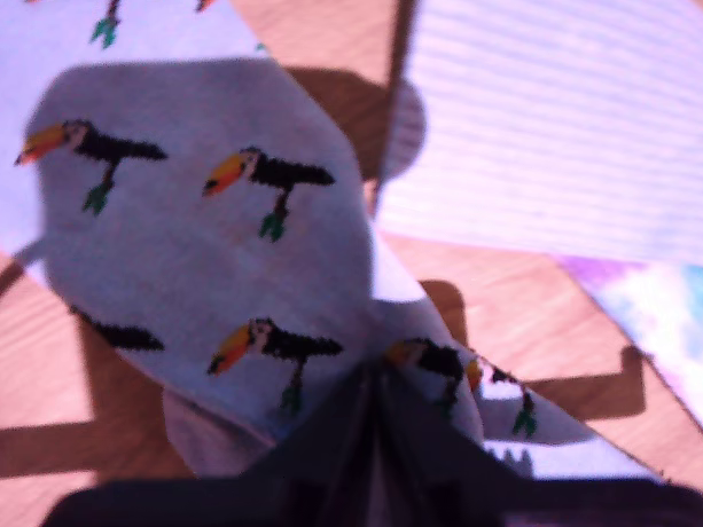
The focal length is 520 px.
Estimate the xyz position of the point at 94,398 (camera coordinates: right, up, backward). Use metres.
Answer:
(-0.066, -0.035, -0.134)

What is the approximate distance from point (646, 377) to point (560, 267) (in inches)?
1.60

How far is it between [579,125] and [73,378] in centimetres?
14.4

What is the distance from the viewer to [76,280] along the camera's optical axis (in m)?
0.124

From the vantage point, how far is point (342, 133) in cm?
12.8

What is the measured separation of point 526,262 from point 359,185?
55 millimetres

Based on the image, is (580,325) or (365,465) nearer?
(365,465)

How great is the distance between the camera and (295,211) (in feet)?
0.416

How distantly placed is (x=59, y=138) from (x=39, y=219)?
0.019m

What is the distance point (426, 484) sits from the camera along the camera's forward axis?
76 millimetres

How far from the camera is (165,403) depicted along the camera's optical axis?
0.429 feet

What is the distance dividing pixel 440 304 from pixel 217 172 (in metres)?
0.069

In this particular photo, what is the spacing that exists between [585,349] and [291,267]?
87 millimetres

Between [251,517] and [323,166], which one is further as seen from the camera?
[323,166]

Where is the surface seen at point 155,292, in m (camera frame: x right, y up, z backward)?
(-0.047, -0.007, -0.125)

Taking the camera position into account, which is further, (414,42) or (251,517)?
(414,42)

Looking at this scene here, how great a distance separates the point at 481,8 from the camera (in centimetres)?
12.1

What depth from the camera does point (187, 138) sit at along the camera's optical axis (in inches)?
4.85

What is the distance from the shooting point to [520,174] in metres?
0.133

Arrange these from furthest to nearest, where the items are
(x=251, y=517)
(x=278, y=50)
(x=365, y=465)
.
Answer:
1. (x=278, y=50)
2. (x=365, y=465)
3. (x=251, y=517)

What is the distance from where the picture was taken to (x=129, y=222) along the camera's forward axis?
0.123 meters

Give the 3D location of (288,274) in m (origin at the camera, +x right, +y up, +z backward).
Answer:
(-0.015, -0.003, -0.127)

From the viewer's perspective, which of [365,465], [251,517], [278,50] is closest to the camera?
[251,517]
